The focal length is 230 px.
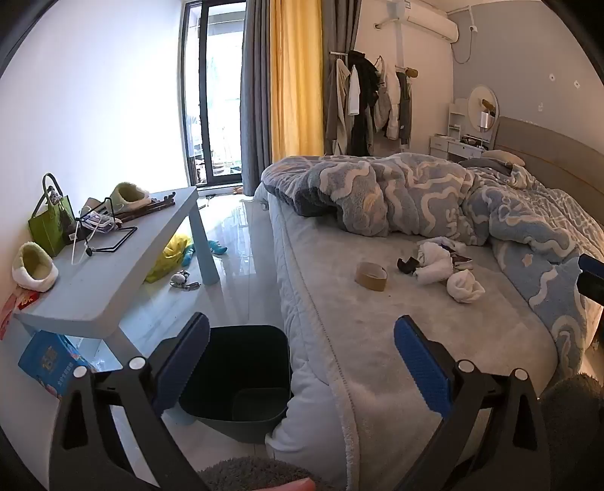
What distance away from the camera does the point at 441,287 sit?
1.107 feet

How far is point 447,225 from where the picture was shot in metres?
0.472

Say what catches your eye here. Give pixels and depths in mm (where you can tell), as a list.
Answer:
- blue-grey low table (113, 287): 325 mm
- wire stand (113, 249)
- glossy floor (234, 241): 1395 mm
- dark bin (241, 381): 577 mm
- blue box (53, 355)
- green bag (51, 223)

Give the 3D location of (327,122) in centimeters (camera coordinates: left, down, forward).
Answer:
(-22.5, -105.0, 168.6)

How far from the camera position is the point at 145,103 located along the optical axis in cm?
109.9

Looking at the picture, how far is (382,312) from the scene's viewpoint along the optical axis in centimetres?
29.5

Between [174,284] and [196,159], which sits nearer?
[174,284]

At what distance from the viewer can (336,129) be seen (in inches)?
67.41

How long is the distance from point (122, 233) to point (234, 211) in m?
1.350

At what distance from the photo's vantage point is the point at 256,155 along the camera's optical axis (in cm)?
190.2

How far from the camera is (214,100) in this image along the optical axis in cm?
187.2

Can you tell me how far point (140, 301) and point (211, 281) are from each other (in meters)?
0.392

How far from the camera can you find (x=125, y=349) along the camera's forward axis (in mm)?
324

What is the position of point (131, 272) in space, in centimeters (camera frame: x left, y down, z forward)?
(33.7, 4.4, 37.6)

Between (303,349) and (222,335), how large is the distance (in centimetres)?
24.8

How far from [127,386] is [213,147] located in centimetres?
253.3

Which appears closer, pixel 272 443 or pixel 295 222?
pixel 272 443
